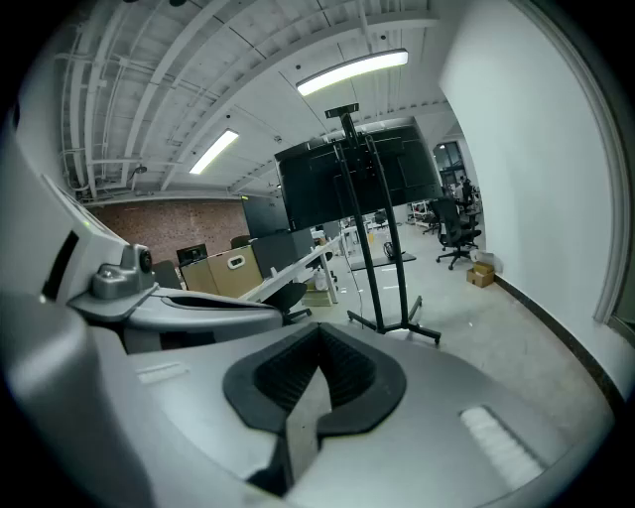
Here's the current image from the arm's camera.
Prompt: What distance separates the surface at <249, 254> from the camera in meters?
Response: 0.76 m.

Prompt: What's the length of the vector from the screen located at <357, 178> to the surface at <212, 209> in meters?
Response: 3.76 m.

